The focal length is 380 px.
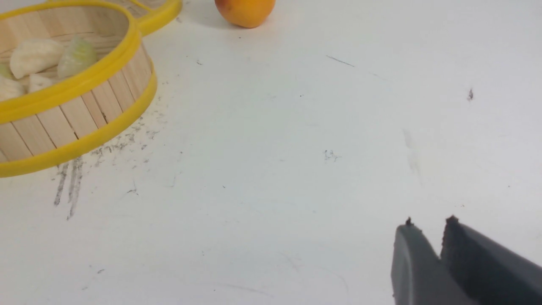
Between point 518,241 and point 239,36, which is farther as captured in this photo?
point 239,36

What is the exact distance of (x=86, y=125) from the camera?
0.340 meters

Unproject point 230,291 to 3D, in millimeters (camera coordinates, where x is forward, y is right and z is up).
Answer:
(238, -30, -82)

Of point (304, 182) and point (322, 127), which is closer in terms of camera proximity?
point (304, 182)

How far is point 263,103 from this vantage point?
1.251 feet

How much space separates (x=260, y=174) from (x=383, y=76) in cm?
17.7

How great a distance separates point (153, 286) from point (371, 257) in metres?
0.140

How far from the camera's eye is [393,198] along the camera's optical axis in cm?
27.8

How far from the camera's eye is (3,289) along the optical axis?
0.833 feet

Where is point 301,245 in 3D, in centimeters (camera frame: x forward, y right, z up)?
(25.7, 1.5, -5.7)

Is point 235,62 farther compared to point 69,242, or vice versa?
point 235,62

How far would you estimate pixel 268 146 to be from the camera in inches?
13.11

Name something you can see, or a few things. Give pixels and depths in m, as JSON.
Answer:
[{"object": "steamer", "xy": [80, 114], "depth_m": 0.332}]

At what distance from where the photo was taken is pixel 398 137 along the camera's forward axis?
0.325 metres

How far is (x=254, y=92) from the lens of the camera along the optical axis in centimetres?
39.6

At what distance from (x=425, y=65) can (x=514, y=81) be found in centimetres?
8.3

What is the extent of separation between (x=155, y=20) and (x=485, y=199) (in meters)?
0.452

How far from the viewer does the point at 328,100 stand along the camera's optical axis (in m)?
0.374
